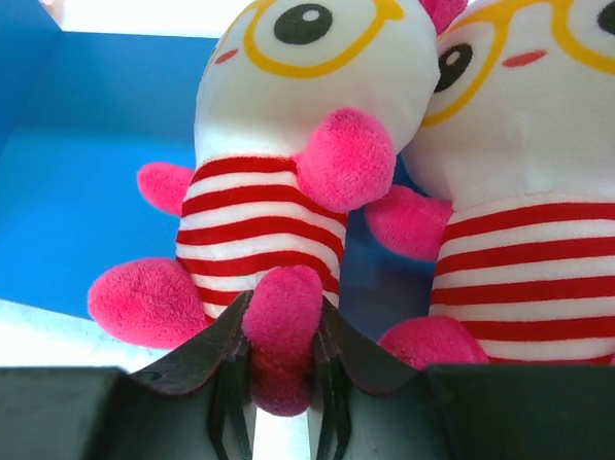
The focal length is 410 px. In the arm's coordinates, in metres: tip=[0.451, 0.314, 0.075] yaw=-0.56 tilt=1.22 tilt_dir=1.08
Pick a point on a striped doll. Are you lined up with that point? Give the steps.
Striped doll: pixel (510, 153)
Where the gripper would land, going straight down: (275, 296)
Error right in the picture ~ 0.086 m
Error up in the picture ~ 0.046 m
Picture right, in the arm's axes = (cos(yaw), sin(yaw)) = (cos(-0.56), sin(-0.56)) = (0.847, -0.531)
Picture up, in the arm's axes = (-sin(yaw), cos(yaw)) = (0.531, 0.847)
Move = error right * picture right + error up * picture up = 0.086 * (0.847, -0.531) + 0.046 * (0.531, 0.847) = (0.097, -0.007) m
Goal = tip + move = (0.451, 0.314) + (0.097, -0.007) = (0.548, 0.307) m
Length of the move = sqrt(0.097**2 + (-0.007)**2) = 0.097 m
Lined up (within 0.02 m)? 0.097 >= 0.02, so no
